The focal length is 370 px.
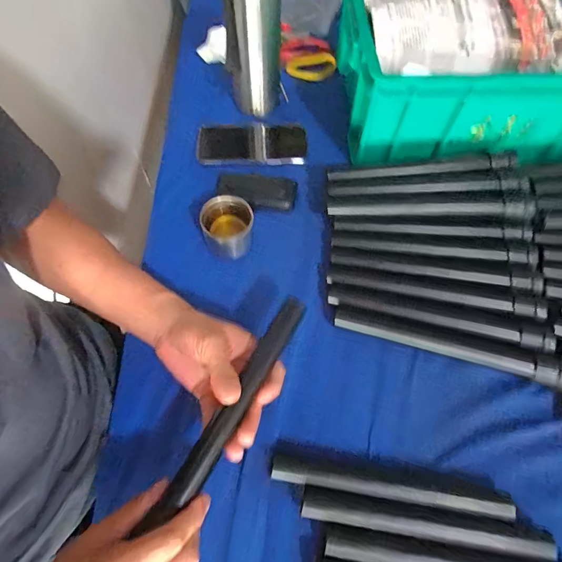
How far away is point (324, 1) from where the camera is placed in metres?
0.715

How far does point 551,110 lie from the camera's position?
0.460m

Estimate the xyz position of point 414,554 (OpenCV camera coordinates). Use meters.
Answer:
(0.115, 0.235, 0.317)

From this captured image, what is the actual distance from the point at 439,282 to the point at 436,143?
0.204 metres

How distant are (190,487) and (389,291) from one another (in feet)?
0.950

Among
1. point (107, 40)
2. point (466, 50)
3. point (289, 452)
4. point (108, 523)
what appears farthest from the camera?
point (107, 40)

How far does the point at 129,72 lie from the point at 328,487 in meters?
1.106

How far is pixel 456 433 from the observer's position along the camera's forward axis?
373mm

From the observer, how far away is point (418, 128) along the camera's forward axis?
1.601ft

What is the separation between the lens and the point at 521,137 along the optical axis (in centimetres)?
49.8

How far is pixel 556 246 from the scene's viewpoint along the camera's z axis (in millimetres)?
462

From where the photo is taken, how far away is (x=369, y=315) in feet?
1.385

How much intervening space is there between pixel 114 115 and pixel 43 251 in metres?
0.801

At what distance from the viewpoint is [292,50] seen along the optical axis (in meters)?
0.658

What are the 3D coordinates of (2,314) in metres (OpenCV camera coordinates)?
(-0.211, 0.026, 0.280)

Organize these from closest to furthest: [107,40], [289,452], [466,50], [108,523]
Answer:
[108,523] → [289,452] → [466,50] → [107,40]

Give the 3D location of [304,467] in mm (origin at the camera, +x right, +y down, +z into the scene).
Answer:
(23, 178, 353)

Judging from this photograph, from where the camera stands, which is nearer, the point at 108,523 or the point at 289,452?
the point at 108,523

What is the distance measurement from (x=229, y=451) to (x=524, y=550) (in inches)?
10.63

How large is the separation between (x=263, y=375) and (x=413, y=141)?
0.379 meters

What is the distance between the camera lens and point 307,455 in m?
0.362

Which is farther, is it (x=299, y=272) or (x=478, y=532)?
(x=299, y=272)

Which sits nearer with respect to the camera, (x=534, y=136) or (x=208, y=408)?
(x=208, y=408)
